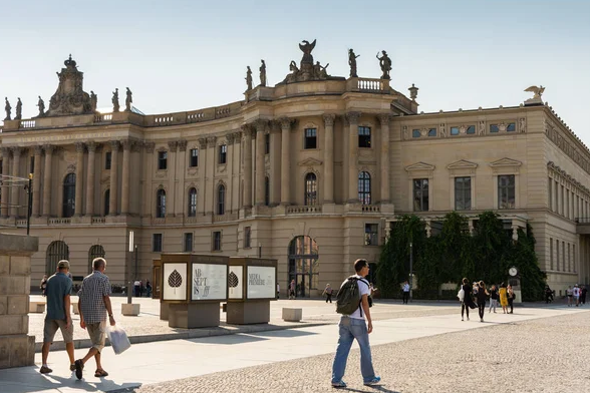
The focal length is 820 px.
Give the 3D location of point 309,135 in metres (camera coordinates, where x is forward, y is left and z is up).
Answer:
(68.13, -1.21, 5.04)

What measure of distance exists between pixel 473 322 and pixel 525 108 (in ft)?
110

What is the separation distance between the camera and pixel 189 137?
79582 millimetres

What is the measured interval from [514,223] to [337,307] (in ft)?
160

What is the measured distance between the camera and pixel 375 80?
219 ft

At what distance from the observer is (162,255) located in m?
25.2

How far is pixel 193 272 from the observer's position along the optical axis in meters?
25.1

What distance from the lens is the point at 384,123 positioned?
66373mm

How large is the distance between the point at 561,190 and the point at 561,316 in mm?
33540

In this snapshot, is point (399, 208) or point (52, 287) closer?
point (52, 287)

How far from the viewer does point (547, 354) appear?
65.6 feet

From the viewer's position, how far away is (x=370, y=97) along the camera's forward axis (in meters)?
66.1

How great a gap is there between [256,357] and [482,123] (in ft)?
165

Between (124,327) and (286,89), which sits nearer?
(124,327)

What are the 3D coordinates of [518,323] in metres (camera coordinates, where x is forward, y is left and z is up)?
(33.95, -9.25, -5.26)

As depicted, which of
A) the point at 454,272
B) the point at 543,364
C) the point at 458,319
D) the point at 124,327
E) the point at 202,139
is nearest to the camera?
the point at 543,364

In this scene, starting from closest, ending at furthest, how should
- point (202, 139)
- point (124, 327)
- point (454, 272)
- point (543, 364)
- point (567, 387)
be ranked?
point (567, 387) < point (543, 364) < point (124, 327) < point (454, 272) < point (202, 139)

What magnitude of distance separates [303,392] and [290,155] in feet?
181

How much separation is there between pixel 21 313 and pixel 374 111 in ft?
172

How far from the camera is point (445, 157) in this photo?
66.2 metres

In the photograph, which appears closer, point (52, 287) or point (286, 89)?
point (52, 287)

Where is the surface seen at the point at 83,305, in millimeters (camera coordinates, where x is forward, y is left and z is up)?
(14799, 3811, -1964)

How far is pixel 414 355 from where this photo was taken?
63.7ft
